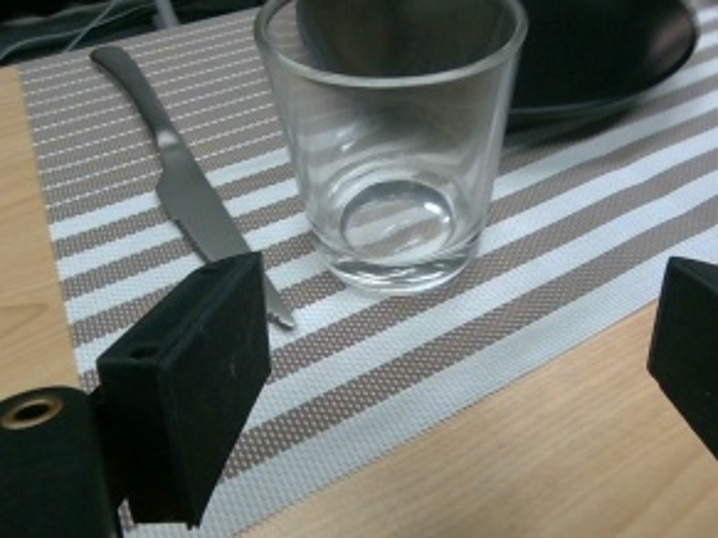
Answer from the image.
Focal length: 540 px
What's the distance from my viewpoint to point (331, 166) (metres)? Around 0.151 m.
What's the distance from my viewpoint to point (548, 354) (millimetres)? Roughly 169 mm from the viewpoint.
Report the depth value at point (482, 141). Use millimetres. The depth is 148 mm.
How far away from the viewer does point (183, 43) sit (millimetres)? About 329 mm.
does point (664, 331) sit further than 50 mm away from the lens Yes.
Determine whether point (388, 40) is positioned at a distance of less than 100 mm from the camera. No.
